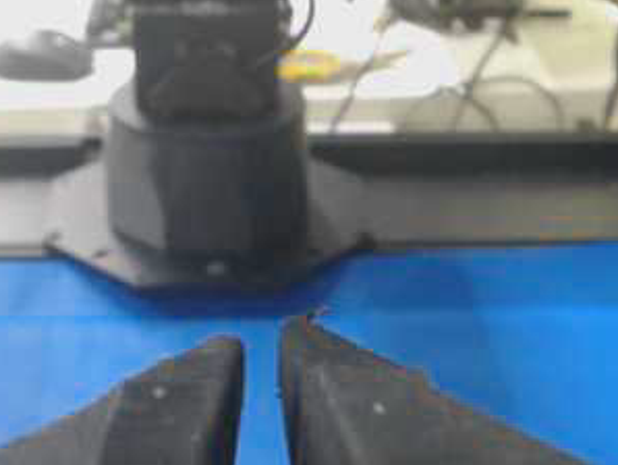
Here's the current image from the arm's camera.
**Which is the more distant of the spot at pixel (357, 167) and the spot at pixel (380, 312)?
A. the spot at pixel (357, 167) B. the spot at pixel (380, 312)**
A

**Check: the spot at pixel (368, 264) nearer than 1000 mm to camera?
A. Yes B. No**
A

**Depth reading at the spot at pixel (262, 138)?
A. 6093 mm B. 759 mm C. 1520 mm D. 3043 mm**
B

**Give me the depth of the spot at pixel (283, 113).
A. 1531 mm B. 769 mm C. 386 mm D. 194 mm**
B

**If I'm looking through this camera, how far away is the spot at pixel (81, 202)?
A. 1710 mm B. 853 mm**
B

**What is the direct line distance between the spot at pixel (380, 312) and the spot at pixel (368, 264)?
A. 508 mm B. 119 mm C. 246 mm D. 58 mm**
D

